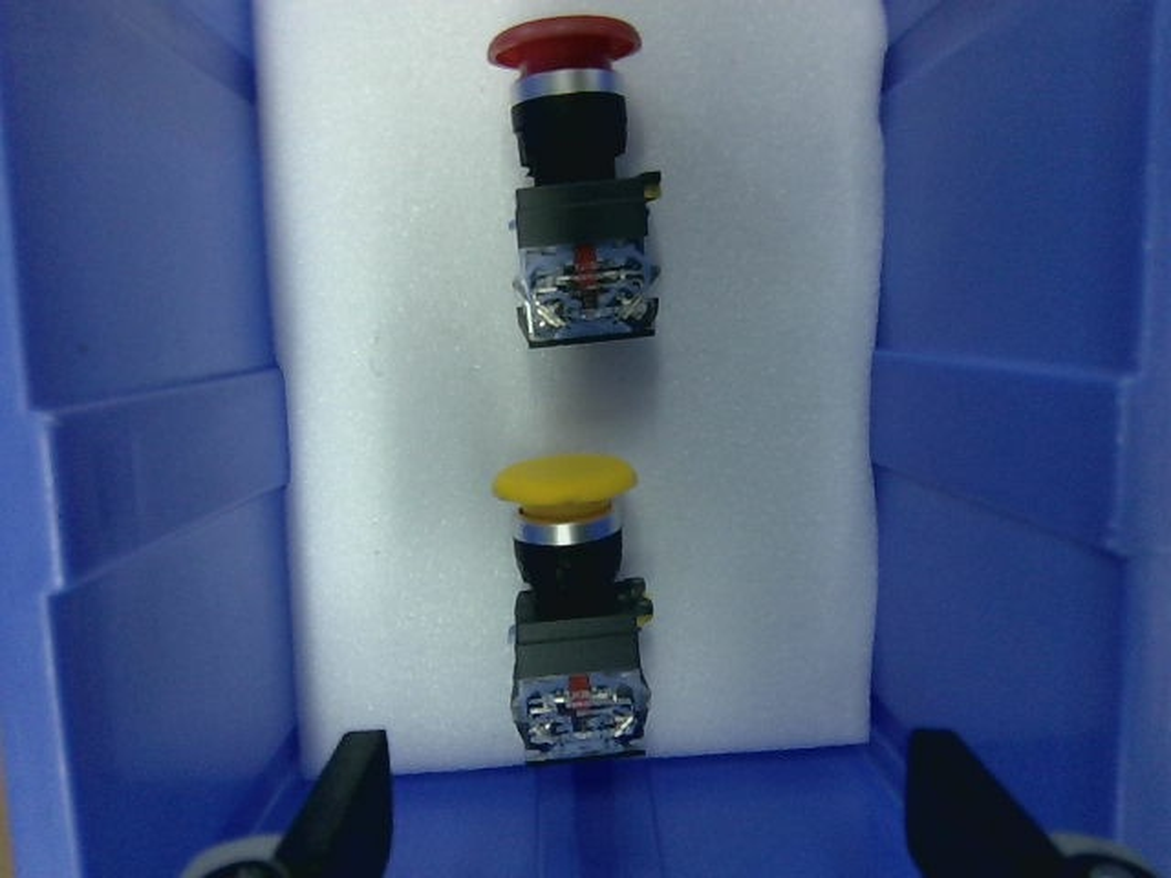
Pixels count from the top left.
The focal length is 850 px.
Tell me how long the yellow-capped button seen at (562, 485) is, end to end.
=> 38 mm
